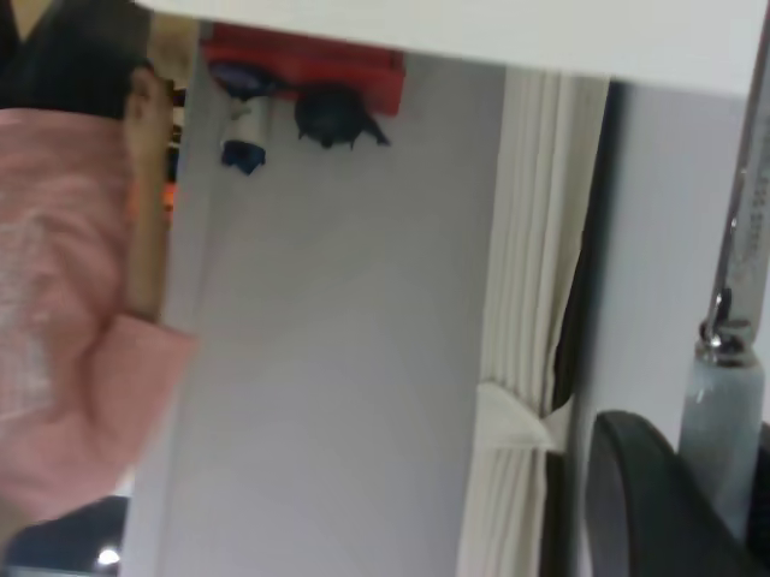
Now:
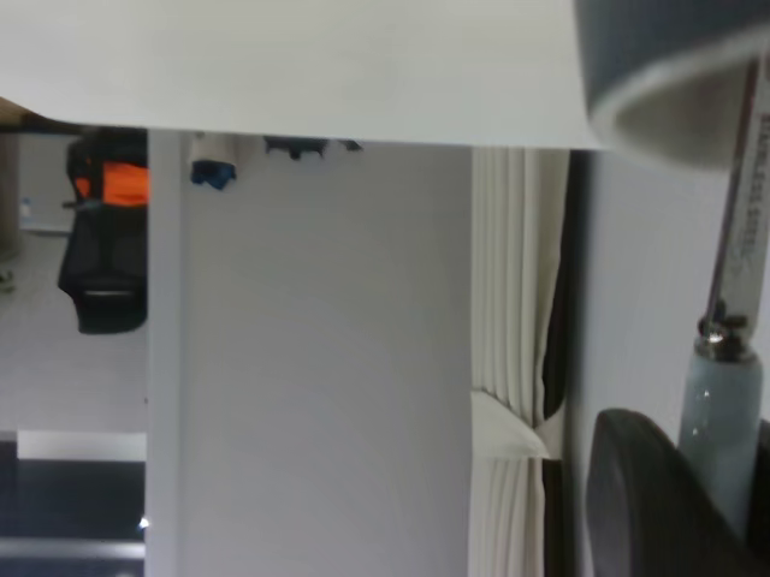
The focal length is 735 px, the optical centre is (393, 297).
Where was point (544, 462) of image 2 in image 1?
[548, 454]
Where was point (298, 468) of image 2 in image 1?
[297, 455]
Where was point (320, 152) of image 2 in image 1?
[351, 143]
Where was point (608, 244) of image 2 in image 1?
[629, 234]
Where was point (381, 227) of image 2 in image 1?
[402, 223]
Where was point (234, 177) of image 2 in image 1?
[263, 162]
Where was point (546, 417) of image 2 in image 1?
[554, 409]
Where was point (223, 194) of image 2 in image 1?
[250, 179]
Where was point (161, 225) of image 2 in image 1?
[188, 201]
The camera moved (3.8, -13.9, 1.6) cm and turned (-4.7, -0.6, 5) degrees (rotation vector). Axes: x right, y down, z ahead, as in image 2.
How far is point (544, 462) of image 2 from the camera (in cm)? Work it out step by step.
Match in image 1: (548, 454)
Lens distortion: small
With the camera's turn undone = (548, 454) rotated by (4.7, 0.6, -5) degrees = (564, 378)
Parallax in y = 378 − 462 = -84 px
Pixels from centre = 378 − 297 = 81 px
Depth = (focal length × move down − pixels from centre × move ahead) / parallax = (735 × (-13.9) − 81 × 1.6) / (-84) = (-10216.5 − 129.6) / (-84) = -10346.1 / (-84) = 123.2 cm
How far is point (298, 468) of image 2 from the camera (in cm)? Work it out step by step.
Match in image 1: (297, 455)
Lens distortion: small
With the camera's turn undone = (297, 455) rotated by (4.7, 0.6, -5) degrees = (317, 400)
Parallax in y = 400 − 468 = -68 px
Pixels from centre = 400 − 297 = 103 px
Depth = (focal length × move down − pixels from centre × move ahead) / parallax = (735 × (-13.9) − 103 × 1.6) / (-68) = (-10216.5 − 164.8) / (-68) = -10381.3 / (-68) = 152.7 cm
